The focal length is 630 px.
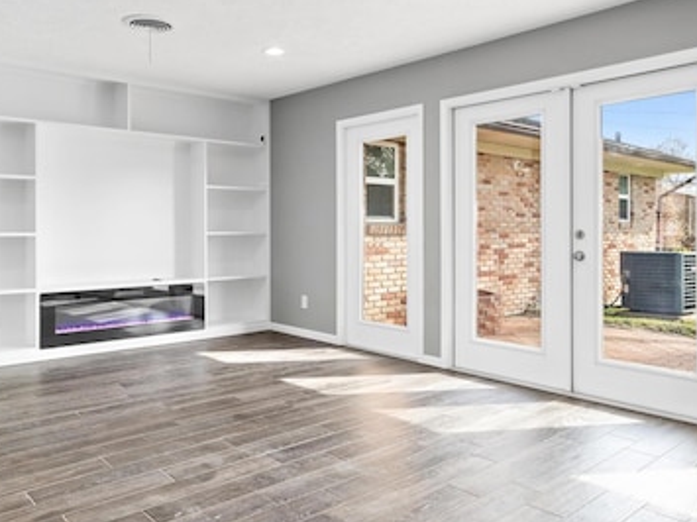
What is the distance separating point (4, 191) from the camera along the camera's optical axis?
5136 mm

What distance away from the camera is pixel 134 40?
442 centimetres

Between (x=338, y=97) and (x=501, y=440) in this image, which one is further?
(x=338, y=97)

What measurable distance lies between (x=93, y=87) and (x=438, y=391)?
408 centimetres

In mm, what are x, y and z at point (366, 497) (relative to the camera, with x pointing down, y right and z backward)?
(982, 68, -2657)

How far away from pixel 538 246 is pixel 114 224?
3.76 metres

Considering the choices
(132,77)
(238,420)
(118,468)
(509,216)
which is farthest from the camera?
(132,77)

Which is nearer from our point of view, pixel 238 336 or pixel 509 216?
pixel 509 216

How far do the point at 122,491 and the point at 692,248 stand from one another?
3276mm

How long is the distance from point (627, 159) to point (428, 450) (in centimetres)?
219

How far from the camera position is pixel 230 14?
12.8ft

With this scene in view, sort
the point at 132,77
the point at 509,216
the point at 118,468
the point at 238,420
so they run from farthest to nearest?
1. the point at 132,77
2. the point at 509,216
3. the point at 238,420
4. the point at 118,468

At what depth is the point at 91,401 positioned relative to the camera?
4.00 m

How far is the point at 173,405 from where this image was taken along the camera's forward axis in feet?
12.9

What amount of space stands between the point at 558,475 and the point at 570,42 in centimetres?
272

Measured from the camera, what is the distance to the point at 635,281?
155 inches

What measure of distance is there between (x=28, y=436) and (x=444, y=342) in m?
3.00

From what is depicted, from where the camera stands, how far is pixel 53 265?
5.39m

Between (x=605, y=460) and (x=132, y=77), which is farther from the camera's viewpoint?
(x=132, y=77)

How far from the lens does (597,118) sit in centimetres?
405

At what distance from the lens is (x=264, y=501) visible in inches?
102

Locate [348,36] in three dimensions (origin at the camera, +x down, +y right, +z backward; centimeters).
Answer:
(-161, -1, -441)

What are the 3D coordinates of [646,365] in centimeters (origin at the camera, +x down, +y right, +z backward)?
(63, 179, -390)
